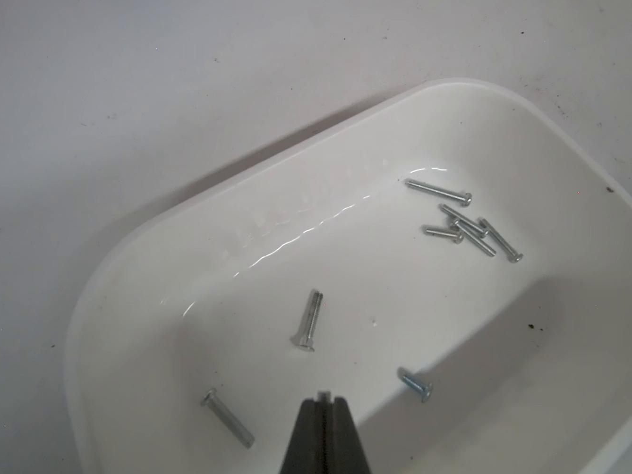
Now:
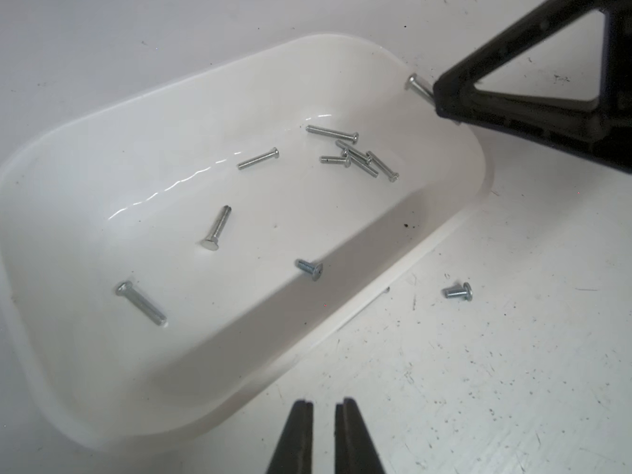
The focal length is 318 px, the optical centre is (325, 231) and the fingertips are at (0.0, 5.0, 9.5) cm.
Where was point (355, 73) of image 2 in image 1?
[482, 128]
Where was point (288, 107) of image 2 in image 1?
[388, 162]
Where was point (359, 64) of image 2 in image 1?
[489, 117]
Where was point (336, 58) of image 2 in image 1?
[459, 108]
